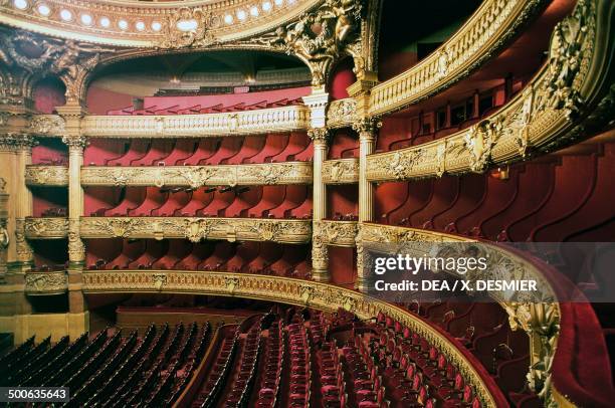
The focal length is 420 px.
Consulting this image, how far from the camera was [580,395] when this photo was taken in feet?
5.91

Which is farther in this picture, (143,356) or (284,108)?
(284,108)

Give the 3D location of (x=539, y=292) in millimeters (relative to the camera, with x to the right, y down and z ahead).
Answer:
(1907, 732, 3490)

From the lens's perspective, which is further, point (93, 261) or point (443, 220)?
point (93, 261)

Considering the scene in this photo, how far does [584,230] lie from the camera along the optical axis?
4133mm

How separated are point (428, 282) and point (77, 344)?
892cm

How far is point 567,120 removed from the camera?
2.88 meters

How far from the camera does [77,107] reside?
13.4 m

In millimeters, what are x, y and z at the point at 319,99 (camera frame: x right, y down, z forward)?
(309, -2783, 11344)

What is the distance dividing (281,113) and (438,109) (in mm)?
4554

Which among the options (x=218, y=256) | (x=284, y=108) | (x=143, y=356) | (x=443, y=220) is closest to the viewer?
(x=443, y=220)

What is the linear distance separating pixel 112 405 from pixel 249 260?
7.11 meters

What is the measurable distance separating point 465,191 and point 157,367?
6.98 m

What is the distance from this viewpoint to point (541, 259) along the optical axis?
410 centimetres

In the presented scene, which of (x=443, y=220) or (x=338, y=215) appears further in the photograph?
(x=338, y=215)

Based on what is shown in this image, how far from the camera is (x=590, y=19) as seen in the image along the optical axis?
7.06ft

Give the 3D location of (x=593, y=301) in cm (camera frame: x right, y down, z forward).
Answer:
(226, 78, 336)

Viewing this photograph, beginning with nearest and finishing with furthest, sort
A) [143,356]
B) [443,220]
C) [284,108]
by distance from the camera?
1. [443,220]
2. [143,356]
3. [284,108]

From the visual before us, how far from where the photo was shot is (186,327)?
1331 centimetres

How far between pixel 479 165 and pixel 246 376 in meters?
5.19

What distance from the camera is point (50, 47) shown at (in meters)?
12.7

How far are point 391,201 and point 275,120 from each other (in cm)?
409

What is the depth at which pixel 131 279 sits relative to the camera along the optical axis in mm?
13430
